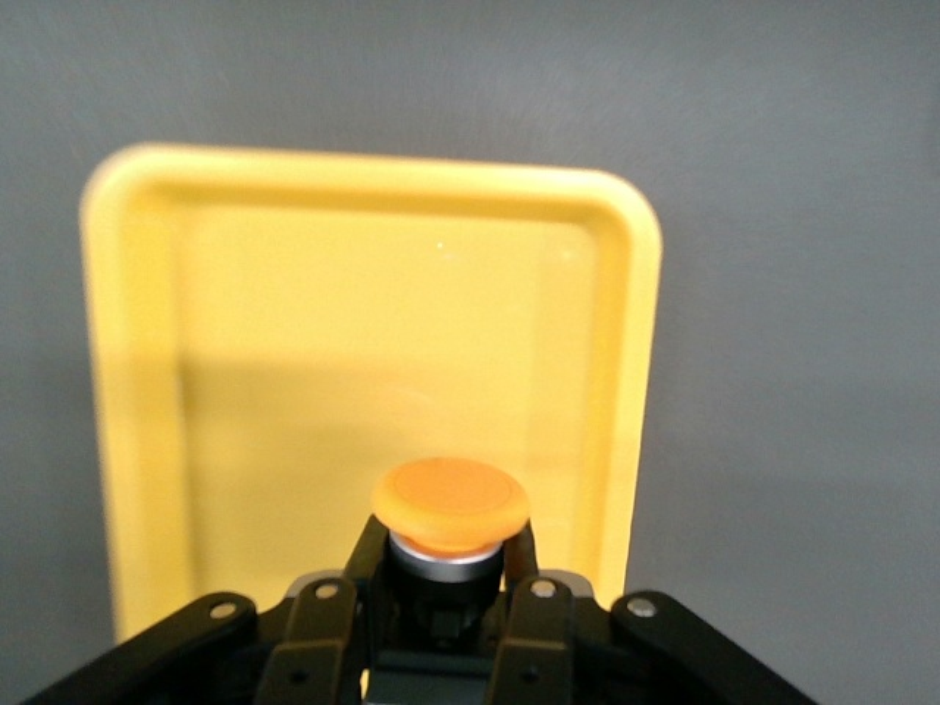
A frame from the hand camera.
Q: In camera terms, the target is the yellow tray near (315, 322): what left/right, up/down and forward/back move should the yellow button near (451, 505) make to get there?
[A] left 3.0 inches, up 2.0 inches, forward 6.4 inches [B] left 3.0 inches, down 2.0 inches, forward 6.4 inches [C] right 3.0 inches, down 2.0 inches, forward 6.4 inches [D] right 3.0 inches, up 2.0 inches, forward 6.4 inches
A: A
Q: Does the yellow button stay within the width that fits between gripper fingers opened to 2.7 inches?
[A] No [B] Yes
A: B
